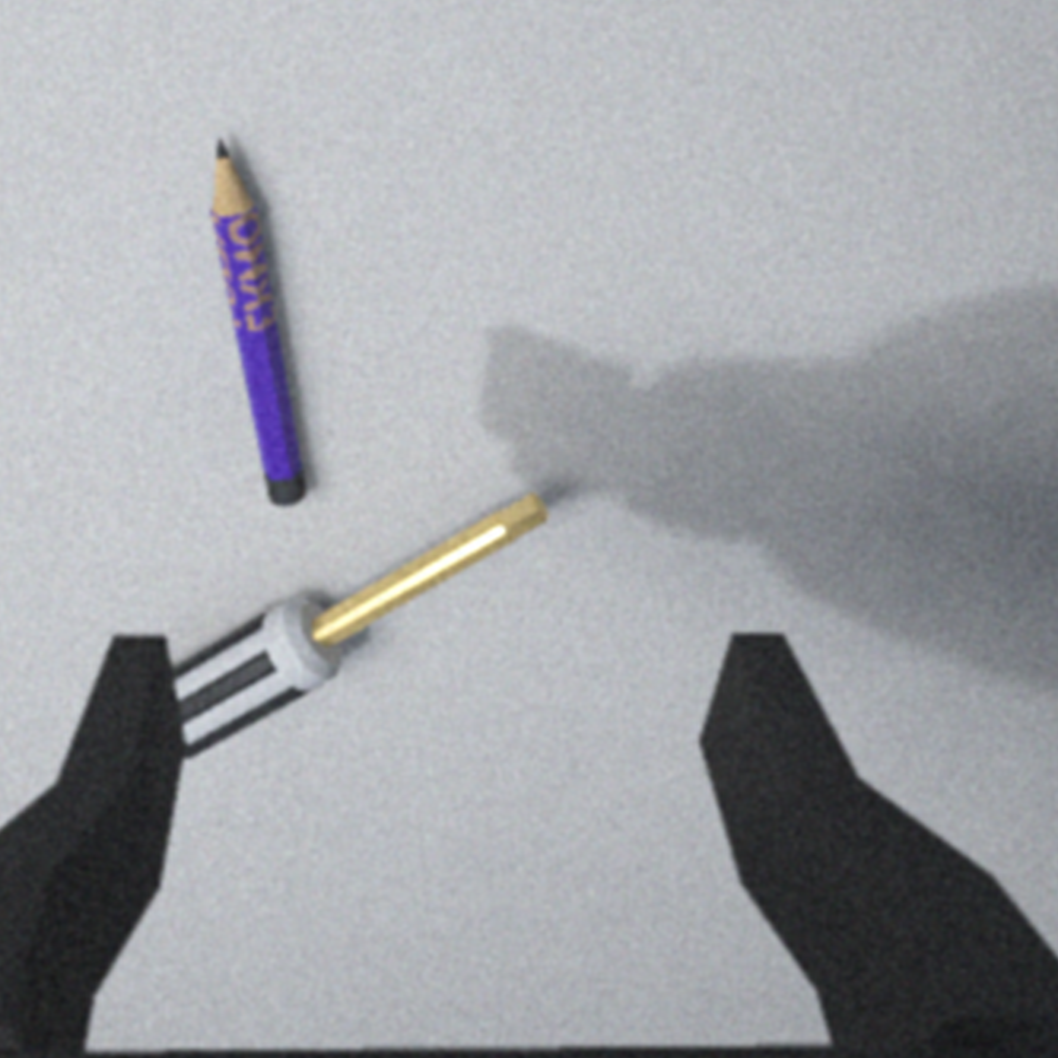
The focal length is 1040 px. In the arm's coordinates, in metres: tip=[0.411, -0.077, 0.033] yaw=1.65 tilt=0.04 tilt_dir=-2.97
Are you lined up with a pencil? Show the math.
Pencil: pixel (255, 332)
Where the gripper would land: (421, 299)
Offset right in the picture: about -0.036 m
Offset up in the picture: about -0.004 m
Picture right, in the arm's axes = (cos(yaw), sin(yaw)) = (cos(1.65), sin(1.65)) = (-0.079, 0.997)
Picture up, in the arm's axes = (-sin(yaw), cos(yaw)) = (-0.997, -0.079)
Move = offset right * picture right + offset up * picture up = -0.036 * (-0.079, 0.997) + (-0.004) * (-0.997, -0.079) = (0.007, -0.036) m
Goal = tip + move = (0.411, -0.077) + (0.007, -0.036) = (0.418, -0.113) m
Distance to move = sqrt(0.007^2 + (-0.036)^2) = 0.037 m
Lined up (within 0.02 m)? 0.037 >= 0.02, so no
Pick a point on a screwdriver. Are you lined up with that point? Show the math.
Screwdriver: pixel (312, 640)
Where the gripper would land: (421, 299)
Offset right in the picture: about -0.027 m
Offset up in the picture: about -0.088 m
Picture right, in the arm's axes = (cos(yaw), sin(yaw)) = (cos(1.65), sin(1.65)) = (-0.079, 0.997)
Picture up, in the arm's axes = (-sin(yaw), cos(yaw)) = (-0.997, -0.079)
Move = offset right * picture right + offset up * picture up = -0.027 * (-0.079, 0.997) + (-0.088) * (-0.997, -0.079) = (0.090, -0.020) m
Goal = tip + move = (0.411, -0.077) + (0.090, -0.020) = (0.501, -0.097) m
Distance to move = sqrt(0.090^2 + (-0.020)^2) = 0.092 m
Lined up (within 0.02 m)? 0.092 >= 0.02, so no
